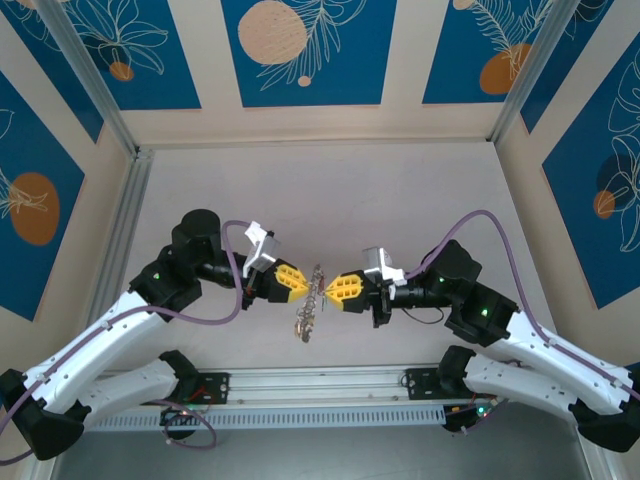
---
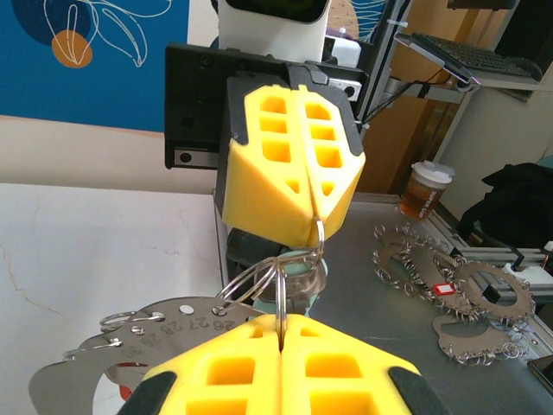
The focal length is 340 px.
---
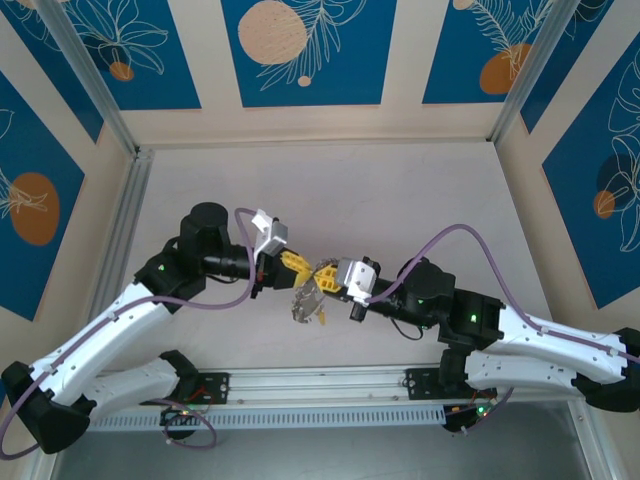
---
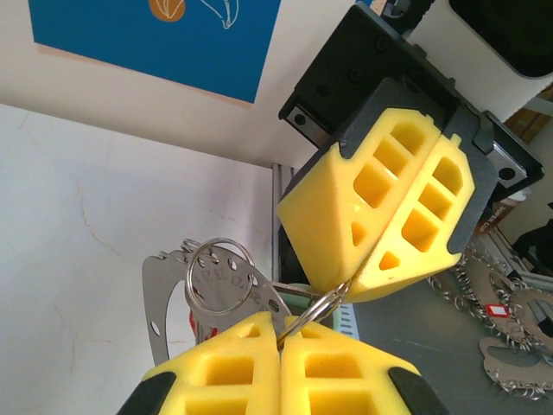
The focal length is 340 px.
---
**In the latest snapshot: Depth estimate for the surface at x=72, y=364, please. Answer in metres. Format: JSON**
{"estimate_m": 0.356}

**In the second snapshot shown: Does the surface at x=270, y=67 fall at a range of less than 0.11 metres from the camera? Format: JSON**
{"estimate": false}

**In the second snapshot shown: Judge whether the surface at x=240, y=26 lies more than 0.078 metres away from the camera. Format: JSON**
{"estimate": true}

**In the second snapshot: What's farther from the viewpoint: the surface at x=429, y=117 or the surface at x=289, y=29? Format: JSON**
{"estimate": "surface at x=429, y=117"}

